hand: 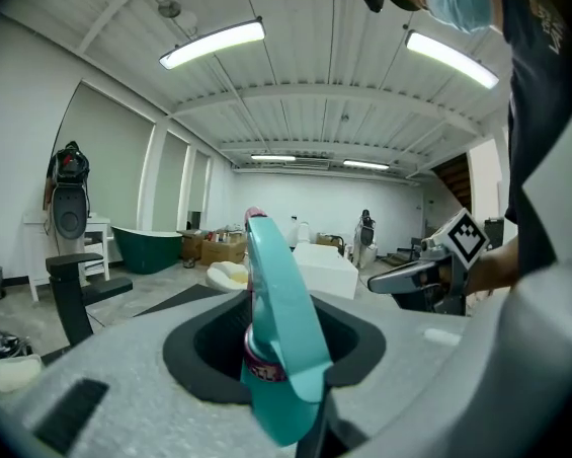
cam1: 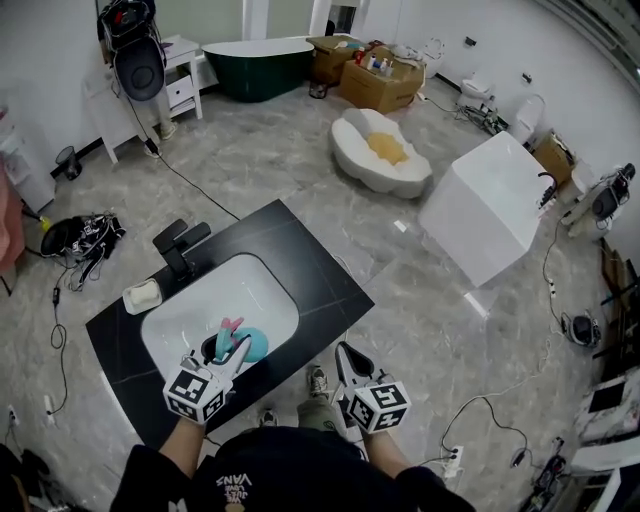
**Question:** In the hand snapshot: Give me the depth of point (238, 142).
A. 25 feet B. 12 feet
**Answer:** B. 12 feet

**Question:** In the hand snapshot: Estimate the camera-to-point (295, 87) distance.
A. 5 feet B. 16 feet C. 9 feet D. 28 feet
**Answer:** A. 5 feet

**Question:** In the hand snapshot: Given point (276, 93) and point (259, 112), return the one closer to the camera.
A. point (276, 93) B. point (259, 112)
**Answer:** A. point (276, 93)

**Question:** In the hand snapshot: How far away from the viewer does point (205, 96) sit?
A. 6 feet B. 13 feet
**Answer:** A. 6 feet

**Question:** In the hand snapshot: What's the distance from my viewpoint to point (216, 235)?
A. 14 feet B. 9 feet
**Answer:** B. 9 feet

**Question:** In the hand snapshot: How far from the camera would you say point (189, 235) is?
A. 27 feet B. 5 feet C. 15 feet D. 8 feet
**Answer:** D. 8 feet

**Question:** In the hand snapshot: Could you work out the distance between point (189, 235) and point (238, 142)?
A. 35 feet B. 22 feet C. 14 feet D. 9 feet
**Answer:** D. 9 feet

